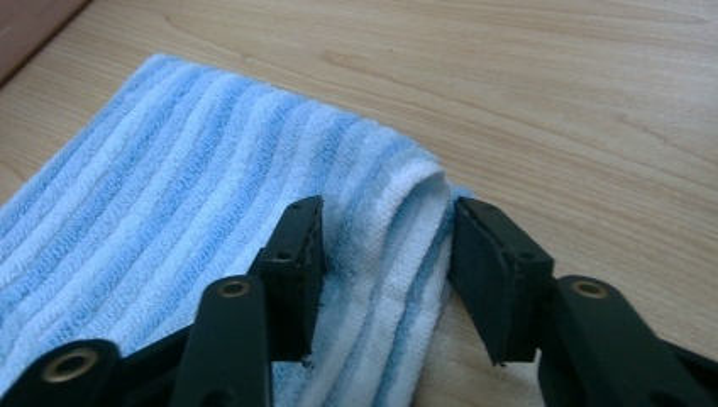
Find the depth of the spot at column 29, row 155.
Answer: It's 152 millimetres away.
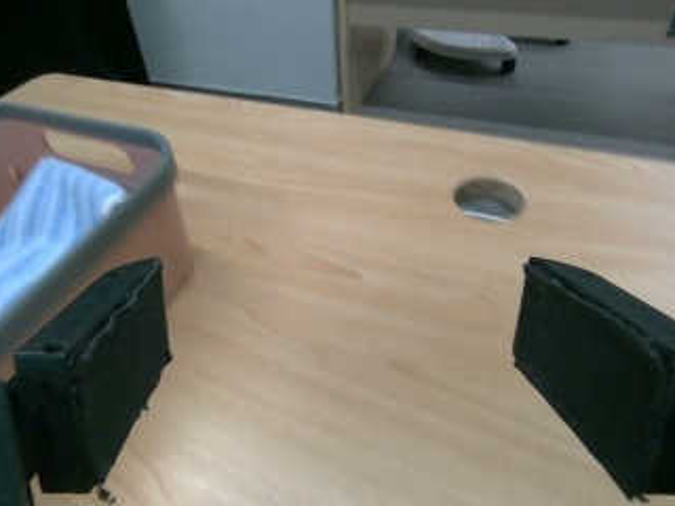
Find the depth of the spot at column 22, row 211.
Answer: It's 288 millimetres away.
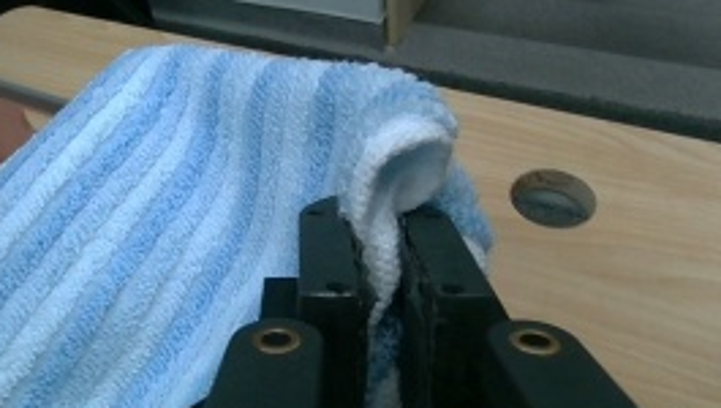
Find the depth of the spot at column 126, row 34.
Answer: It's 525 millimetres away.
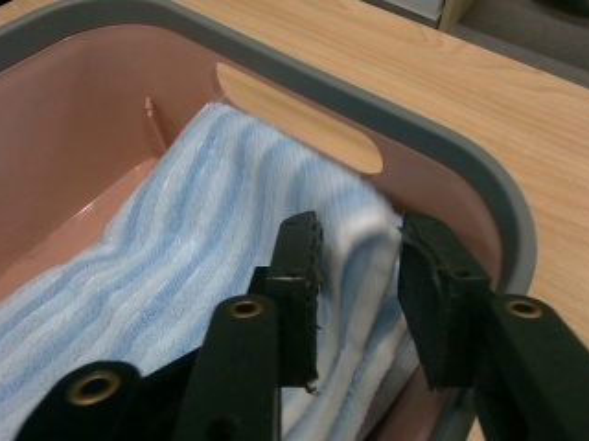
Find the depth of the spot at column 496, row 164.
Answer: It's 109 millimetres away.
